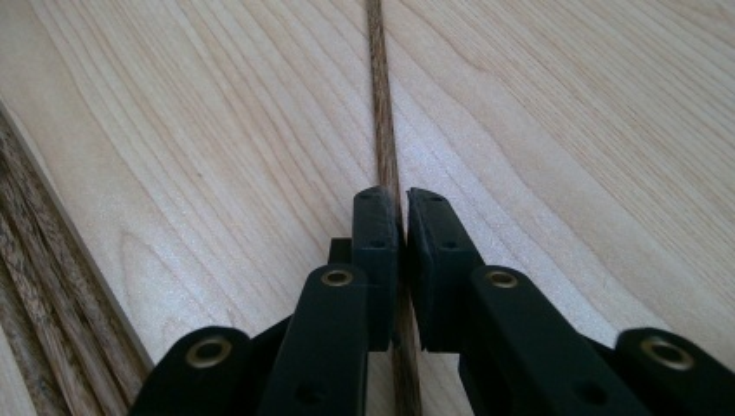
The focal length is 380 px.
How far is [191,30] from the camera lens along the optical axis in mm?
138

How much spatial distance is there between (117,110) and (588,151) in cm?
15.9

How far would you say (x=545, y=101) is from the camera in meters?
0.130

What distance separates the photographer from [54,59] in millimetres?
133

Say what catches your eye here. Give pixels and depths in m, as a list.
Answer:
- thin dark wooden chopstick [378, 104]: 0.129 m

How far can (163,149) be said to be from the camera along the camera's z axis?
0.122 meters

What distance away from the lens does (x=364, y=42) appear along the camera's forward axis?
0.451ft

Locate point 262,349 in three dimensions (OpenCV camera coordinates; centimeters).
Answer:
(-1.8, 2.4, 6.4)

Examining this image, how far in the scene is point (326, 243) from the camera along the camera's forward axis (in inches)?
4.42

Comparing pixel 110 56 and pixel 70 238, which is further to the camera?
pixel 110 56

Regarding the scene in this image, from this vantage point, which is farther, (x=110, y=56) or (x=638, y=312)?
(x=110, y=56)

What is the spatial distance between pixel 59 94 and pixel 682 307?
0.686 feet

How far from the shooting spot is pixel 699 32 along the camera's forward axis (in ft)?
0.463

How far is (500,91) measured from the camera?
13.1 cm

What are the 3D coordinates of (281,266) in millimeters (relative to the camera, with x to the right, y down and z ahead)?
(-25, 17, 110)

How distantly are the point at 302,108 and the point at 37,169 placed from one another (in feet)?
0.282

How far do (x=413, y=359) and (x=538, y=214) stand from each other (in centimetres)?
6.0
